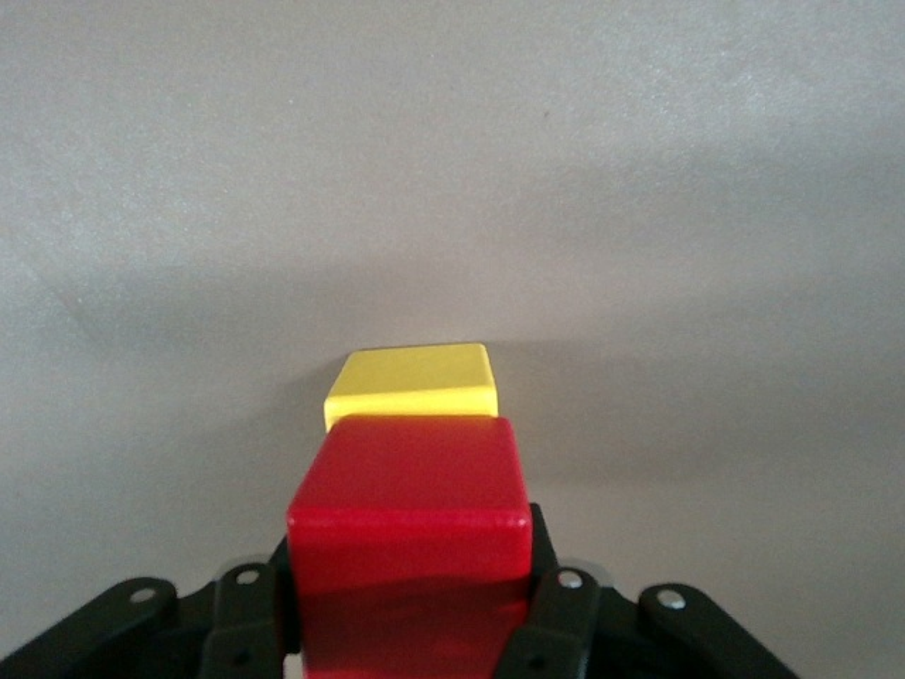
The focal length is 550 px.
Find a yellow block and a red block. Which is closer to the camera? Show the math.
Yellow block: pixel (441, 378), depth ≈ 17.0 cm
Red block: pixel (410, 517), depth ≈ 11.1 cm
Depths: 11.1 < 17.0
Closer to the camera: red block
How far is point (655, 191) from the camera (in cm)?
19.2
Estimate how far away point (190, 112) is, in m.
0.186
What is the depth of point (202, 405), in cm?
21.3
